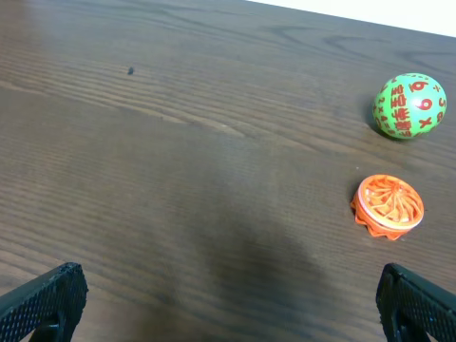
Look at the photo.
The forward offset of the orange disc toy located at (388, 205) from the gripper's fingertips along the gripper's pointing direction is 0.136 m.
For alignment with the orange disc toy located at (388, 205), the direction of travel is right.
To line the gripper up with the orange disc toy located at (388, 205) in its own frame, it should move 0.128 m right and 0.058 m down.
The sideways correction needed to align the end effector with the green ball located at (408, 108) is 0.173 m right.
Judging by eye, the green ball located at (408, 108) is 0.291 m from the camera.
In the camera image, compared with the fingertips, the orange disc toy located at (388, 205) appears higher.
